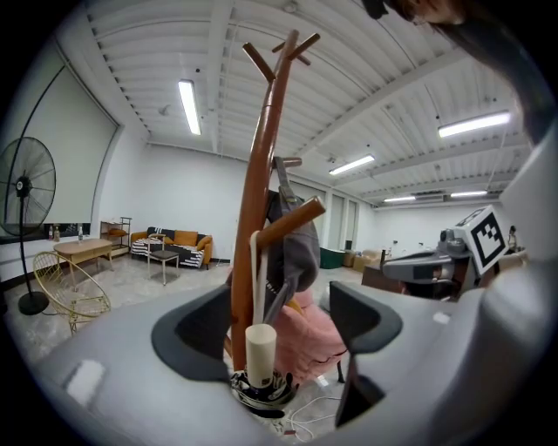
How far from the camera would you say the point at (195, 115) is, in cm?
The camera is 139.7 centimetres from the point at (195, 115).
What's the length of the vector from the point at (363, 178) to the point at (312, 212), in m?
Somewhere around 3.988 metres.
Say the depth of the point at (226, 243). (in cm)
Estimated at 292.8 centimetres.
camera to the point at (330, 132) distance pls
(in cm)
The camera is 184.3 centimetres from the point at (330, 132).
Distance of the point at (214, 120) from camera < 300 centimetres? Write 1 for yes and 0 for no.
1
